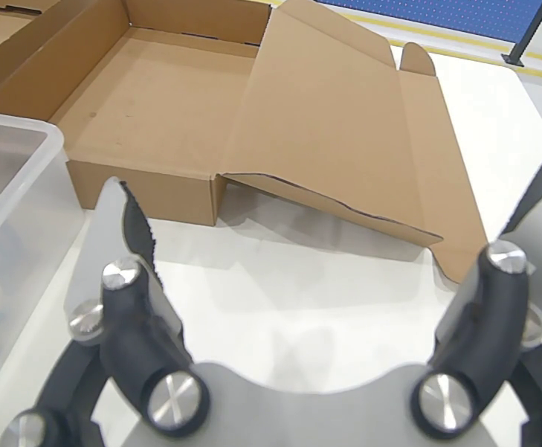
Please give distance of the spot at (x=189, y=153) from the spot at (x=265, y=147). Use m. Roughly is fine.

0.11 m

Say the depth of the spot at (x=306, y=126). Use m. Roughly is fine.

0.34 m

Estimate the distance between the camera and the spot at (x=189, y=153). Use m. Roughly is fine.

0.38 m

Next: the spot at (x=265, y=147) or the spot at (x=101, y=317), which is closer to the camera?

the spot at (x=101, y=317)

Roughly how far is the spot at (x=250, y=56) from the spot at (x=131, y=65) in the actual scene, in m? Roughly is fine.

0.16 m

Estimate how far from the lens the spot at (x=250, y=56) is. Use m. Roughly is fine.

0.48 m

